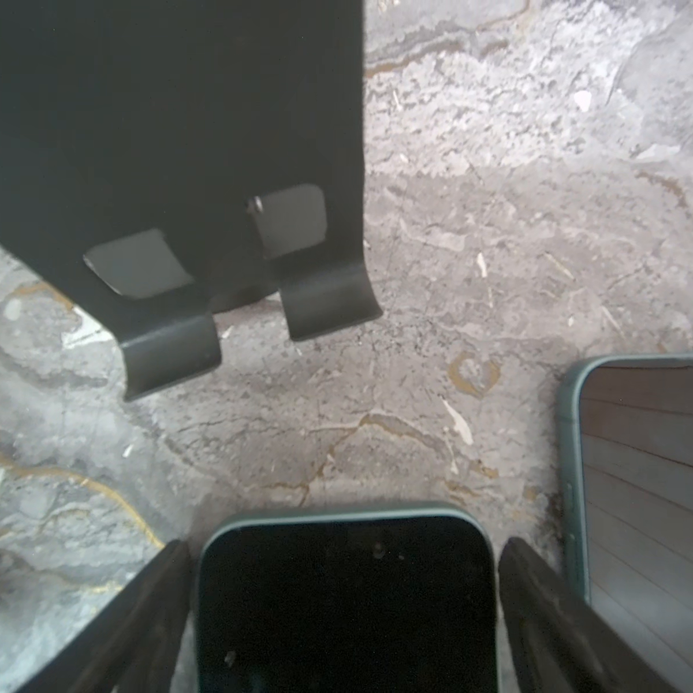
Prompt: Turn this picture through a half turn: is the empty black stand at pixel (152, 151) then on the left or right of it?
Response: right

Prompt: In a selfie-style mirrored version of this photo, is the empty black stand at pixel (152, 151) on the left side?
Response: no

